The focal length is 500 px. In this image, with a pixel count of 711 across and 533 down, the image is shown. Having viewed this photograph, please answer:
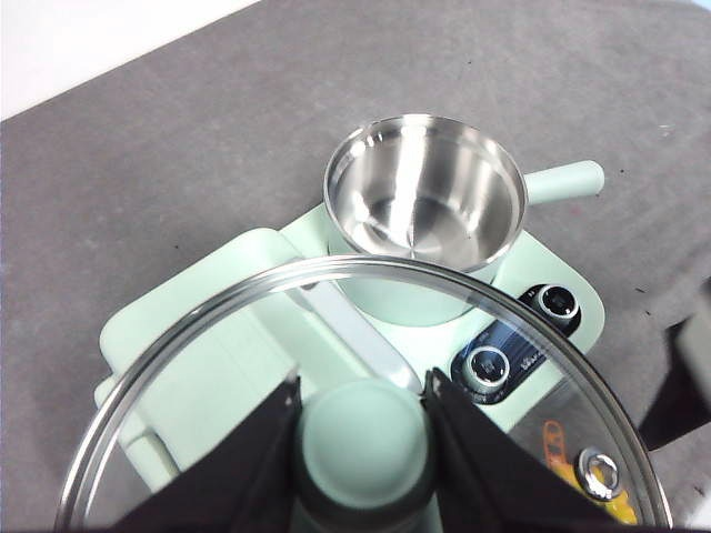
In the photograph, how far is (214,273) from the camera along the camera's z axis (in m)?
0.40

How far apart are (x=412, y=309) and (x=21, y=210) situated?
17.03 inches

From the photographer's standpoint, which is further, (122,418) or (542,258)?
(542,258)

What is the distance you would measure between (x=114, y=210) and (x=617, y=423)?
52.7cm

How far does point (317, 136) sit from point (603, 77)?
39.5cm

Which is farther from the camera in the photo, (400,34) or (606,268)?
(400,34)

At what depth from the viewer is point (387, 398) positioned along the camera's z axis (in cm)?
10.5

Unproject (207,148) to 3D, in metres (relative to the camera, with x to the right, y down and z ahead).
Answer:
(-0.182, -0.138, 0.587)

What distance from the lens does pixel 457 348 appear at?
16.21 inches

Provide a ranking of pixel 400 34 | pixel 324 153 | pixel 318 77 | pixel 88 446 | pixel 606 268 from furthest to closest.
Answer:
pixel 400 34 → pixel 318 77 → pixel 324 153 → pixel 606 268 → pixel 88 446

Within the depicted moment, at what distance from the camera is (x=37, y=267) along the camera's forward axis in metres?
0.50

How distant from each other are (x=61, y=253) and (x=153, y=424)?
0.26 meters

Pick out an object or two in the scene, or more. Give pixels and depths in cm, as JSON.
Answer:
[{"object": "lid", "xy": [367, 389], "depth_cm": 10.6}, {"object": "uncovered small steamer", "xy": [424, 200], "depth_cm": 47.2}]

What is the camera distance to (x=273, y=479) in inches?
3.63

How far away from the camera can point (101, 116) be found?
1.989 ft

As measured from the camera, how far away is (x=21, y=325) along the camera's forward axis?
18.41 inches

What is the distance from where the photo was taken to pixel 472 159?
0.43 m

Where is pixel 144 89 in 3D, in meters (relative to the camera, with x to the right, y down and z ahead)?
(-0.272, -0.222, 0.631)
